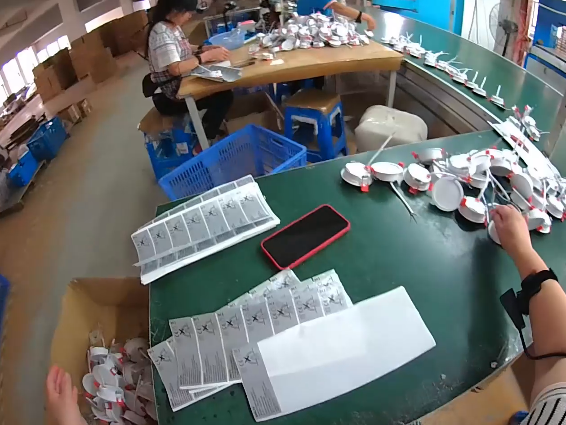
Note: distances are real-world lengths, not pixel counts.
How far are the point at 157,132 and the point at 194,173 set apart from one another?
0.48 meters

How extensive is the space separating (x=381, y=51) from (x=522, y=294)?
1.55 m

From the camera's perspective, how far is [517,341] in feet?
1.01

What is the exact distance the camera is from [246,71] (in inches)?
46.94

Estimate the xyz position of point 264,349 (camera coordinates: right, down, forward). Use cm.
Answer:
(-3.0, 20.7, 38.3)

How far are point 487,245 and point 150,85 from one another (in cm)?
178.6

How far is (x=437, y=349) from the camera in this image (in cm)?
34.4

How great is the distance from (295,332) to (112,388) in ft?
1.49

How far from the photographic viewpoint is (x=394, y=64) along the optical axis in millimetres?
1303

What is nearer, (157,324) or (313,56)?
(157,324)

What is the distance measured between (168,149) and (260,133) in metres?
0.76

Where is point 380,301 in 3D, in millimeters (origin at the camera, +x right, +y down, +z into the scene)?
(158, 146, 414)

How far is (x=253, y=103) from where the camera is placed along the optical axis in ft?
7.37

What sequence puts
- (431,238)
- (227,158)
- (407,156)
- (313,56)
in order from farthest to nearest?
(227,158) → (313,56) → (407,156) → (431,238)

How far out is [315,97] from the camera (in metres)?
2.27

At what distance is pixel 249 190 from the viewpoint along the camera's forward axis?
23.95 inches

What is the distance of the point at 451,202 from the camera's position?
511 millimetres

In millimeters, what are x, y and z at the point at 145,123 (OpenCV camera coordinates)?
(-906, -582, 1585)

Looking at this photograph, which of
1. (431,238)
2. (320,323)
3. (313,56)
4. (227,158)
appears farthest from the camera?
(227,158)

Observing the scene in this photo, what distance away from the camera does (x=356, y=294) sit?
43.1cm

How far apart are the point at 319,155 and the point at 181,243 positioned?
1.21 metres

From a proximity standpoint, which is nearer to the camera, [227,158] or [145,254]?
[145,254]
